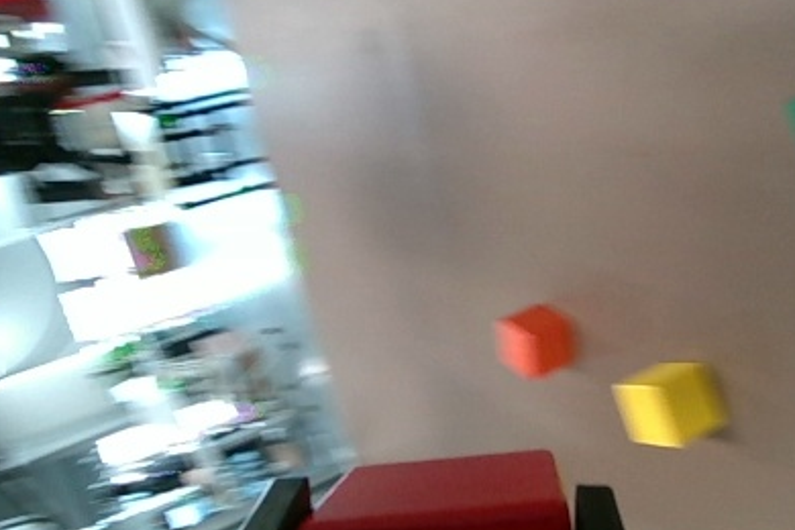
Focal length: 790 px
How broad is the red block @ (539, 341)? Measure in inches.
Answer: Edge to edge, the red block @ (539, 341) spans 3.0 inches.
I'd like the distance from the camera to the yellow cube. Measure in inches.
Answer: The z-distance from the camera to the yellow cube is 23.4 inches.
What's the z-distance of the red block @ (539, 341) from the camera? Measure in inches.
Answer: The photo places the red block @ (539, 341) at a depth of 29.6 inches.
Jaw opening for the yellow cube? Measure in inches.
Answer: The real-world width of the yellow cube is close to 3.0 inches.
